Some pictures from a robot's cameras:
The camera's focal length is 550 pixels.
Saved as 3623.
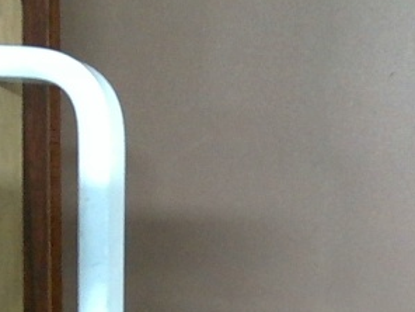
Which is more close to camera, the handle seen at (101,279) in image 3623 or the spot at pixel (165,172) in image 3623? The handle seen at (101,279) in image 3623.
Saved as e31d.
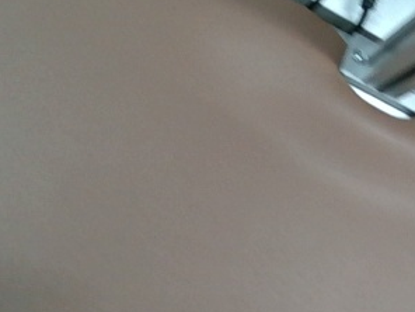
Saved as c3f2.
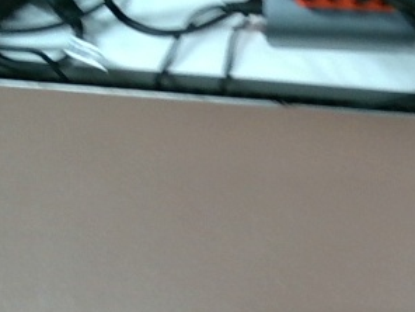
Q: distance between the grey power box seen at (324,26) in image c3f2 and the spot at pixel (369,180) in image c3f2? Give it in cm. 10 cm.
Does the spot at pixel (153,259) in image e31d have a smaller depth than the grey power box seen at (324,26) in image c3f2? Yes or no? No.
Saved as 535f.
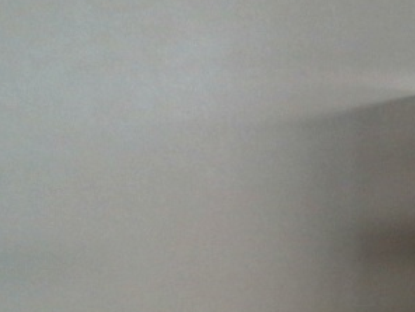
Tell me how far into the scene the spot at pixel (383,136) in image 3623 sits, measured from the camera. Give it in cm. 26 cm.
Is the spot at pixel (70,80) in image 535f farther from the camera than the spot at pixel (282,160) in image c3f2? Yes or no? Yes.
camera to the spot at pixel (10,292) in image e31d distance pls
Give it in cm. 39 cm.
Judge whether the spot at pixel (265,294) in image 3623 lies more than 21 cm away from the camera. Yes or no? Yes.
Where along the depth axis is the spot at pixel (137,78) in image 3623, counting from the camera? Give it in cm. 29 cm.
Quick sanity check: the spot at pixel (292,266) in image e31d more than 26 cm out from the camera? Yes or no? Yes.
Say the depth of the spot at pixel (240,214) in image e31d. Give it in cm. 43 cm.
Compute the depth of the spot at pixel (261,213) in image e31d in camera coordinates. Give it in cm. 43 cm.
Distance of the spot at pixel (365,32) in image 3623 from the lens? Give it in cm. 26 cm.
